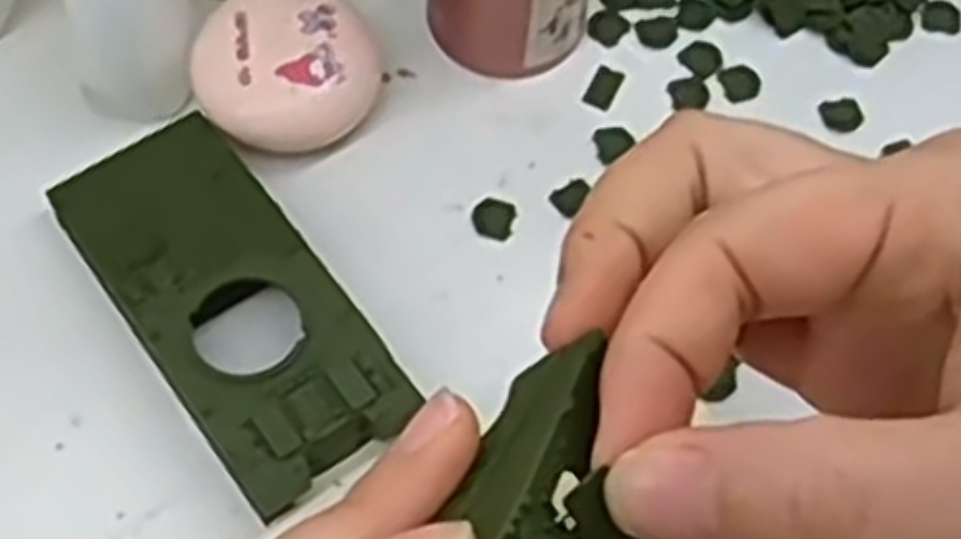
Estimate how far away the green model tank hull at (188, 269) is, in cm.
31.6
